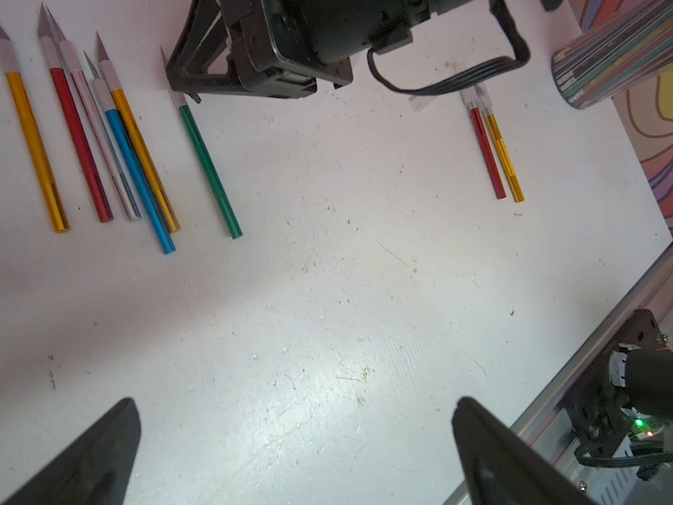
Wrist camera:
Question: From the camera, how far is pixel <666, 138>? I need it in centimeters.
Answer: about 54.3 centimeters

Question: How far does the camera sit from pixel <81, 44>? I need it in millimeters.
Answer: about 187 millimeters

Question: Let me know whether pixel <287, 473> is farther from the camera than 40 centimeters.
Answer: no

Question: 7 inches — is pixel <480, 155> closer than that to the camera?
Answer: no

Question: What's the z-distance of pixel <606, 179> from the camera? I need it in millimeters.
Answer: about 479 millimeters

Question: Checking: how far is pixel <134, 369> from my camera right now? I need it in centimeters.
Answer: about 18.3 centimeters

